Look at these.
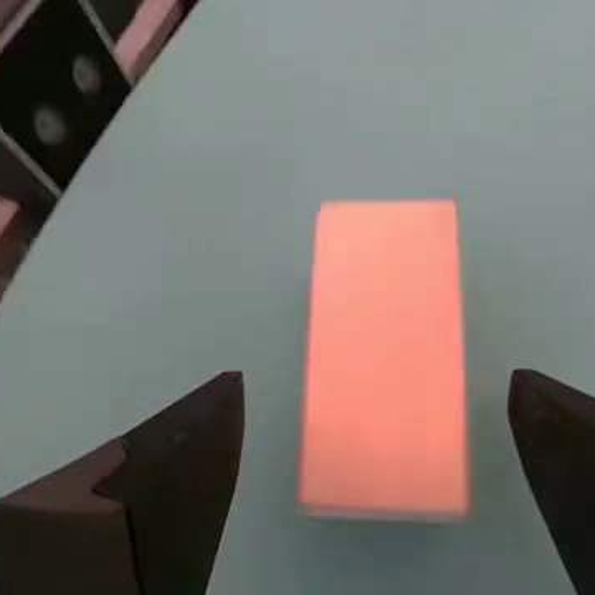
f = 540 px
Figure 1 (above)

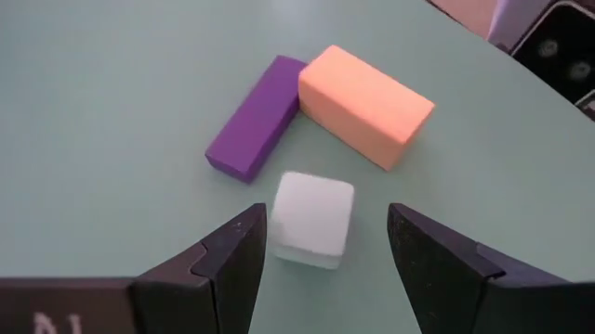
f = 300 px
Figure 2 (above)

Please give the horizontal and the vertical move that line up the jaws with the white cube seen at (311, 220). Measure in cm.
0.6 cm left / 0.0 cm up.
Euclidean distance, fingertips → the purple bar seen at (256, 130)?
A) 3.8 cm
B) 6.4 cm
B)
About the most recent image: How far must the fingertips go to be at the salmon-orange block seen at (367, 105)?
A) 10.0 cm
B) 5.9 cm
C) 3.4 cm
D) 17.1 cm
B)
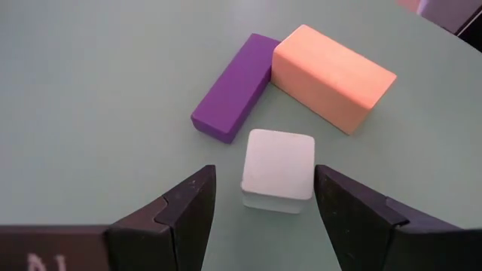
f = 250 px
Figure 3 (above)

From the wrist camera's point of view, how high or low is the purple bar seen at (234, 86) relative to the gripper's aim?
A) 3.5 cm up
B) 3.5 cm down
A)
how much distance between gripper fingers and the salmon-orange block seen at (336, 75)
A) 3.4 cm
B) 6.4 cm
B)
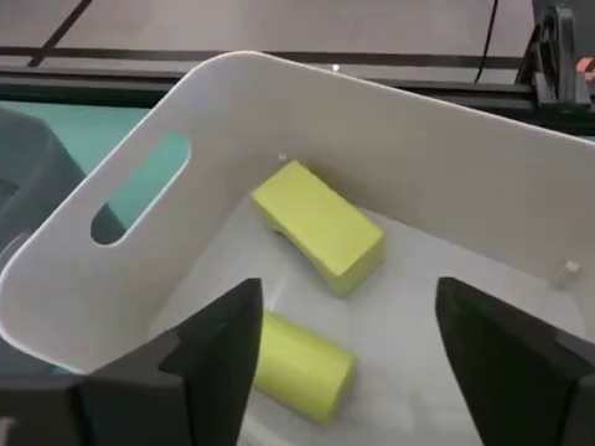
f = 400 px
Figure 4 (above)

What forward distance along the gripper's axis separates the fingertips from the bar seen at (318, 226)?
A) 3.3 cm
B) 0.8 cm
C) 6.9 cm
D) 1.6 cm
C)
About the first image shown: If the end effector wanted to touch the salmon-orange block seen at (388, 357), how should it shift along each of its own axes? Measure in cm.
0.2 cm right / 0.9 cm up / 0.3 cm back.
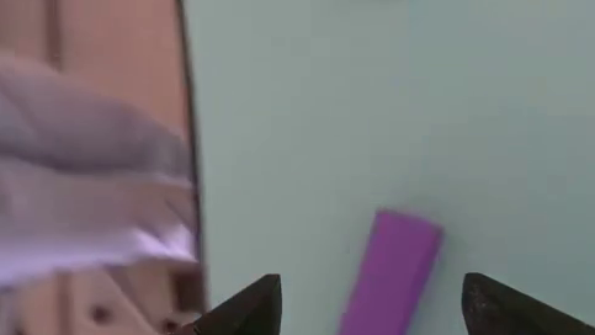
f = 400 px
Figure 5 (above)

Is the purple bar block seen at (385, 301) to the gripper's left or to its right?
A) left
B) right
B)
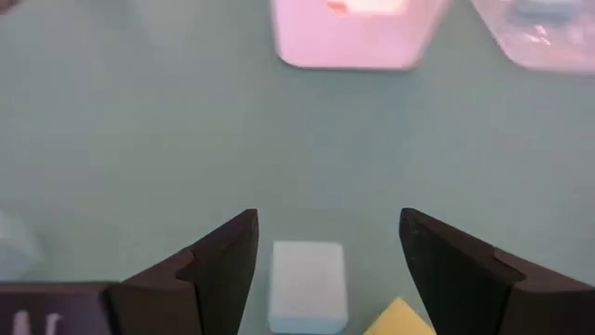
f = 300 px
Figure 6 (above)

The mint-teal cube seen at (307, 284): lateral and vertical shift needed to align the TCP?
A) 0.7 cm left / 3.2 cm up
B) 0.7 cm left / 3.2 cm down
B)
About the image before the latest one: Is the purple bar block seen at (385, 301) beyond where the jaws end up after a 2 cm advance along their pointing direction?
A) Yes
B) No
A)
